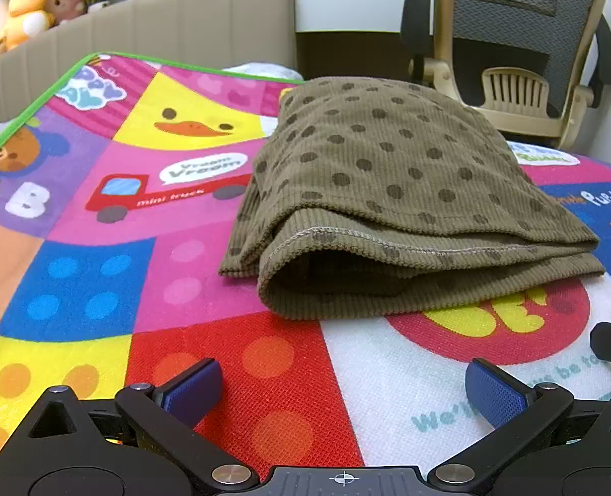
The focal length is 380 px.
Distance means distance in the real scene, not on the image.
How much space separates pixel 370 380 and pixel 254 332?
0.194 ft

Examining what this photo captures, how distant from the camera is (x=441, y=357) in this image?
0.155 metres

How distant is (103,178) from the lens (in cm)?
33.3

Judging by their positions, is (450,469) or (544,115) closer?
(450,469)

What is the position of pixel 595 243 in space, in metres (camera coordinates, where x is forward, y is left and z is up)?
(0.197, -0.188, 0.006)

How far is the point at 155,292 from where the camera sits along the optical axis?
20.5 centimetres

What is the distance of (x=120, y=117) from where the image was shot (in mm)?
427

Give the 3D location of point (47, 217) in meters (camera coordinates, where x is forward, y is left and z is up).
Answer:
(0.259, 0.211, 0.028)

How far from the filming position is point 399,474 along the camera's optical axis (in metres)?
0.058

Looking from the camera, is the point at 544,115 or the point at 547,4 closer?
the point at 547,4

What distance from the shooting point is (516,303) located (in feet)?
0.583

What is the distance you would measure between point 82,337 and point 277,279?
110 millimetres

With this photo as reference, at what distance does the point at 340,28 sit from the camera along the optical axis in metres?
1.090

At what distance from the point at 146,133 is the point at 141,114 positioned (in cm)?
4.6

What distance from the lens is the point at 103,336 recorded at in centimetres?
17.6

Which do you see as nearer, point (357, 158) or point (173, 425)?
point (173, 425)

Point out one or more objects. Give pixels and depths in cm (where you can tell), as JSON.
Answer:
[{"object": "colourful play mat", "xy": [88, 293], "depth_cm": 20.5}, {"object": "mesh office chair", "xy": [519, 39]}, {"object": "beige headboard", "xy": [165, 24], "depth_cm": 103.9}]

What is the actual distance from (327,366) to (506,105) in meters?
0.926
